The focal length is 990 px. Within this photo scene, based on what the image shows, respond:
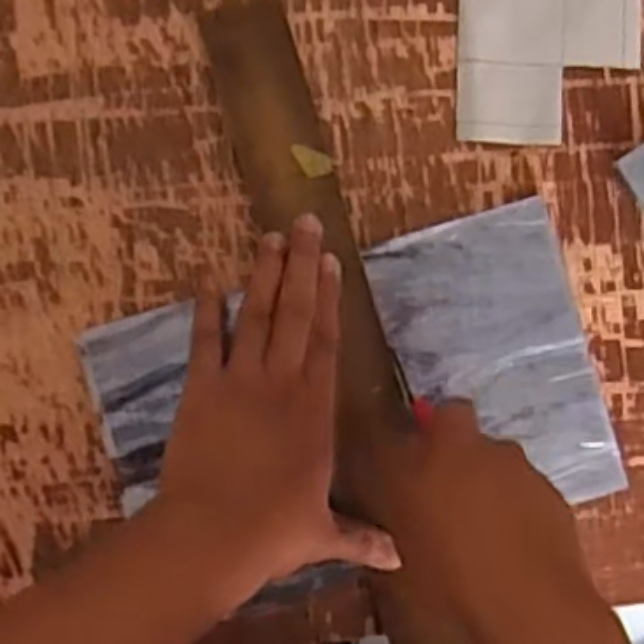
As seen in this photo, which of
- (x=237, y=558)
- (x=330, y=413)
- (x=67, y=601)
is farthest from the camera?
(x=330, y=413)

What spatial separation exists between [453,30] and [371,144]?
0.08 metres

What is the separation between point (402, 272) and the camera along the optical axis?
1.811 ft

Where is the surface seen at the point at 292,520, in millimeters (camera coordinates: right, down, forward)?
(-13, 92, 467)

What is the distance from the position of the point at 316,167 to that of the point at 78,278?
5.64 inches

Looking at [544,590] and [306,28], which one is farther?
[306,28]

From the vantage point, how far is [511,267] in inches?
21.55

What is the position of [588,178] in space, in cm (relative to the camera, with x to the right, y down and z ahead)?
(15.2, -8.2, 55.2)

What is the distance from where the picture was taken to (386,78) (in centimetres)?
55.4

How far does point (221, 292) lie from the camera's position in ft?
1.77

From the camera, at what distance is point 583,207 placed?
1.814 feet

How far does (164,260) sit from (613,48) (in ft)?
0.93

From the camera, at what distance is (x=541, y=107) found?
1.809 ft

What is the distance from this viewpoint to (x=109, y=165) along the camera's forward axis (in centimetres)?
55.4

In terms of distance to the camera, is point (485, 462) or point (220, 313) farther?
point (220, 313)

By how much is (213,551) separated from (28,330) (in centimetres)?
19.5

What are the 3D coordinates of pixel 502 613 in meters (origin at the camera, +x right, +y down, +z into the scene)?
(0.073, 0.118, 0.400)

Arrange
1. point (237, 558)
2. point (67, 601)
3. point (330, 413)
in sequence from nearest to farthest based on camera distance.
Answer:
point (67, 601)
point (237, 558)
point (330, 413)

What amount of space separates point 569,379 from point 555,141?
13.6 centimetres

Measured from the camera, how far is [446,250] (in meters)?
0.55

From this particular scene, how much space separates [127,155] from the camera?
0.55m

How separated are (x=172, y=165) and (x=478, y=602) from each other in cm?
29.0
